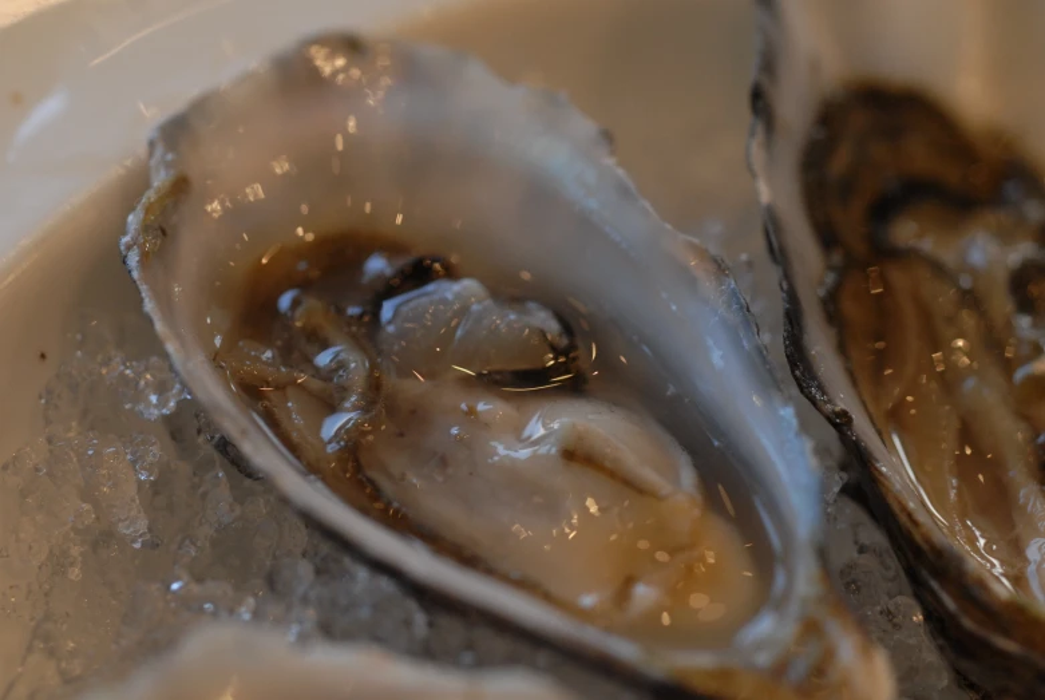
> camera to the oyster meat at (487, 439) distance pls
12.7 centimetres
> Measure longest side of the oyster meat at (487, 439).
5.5 centimetres
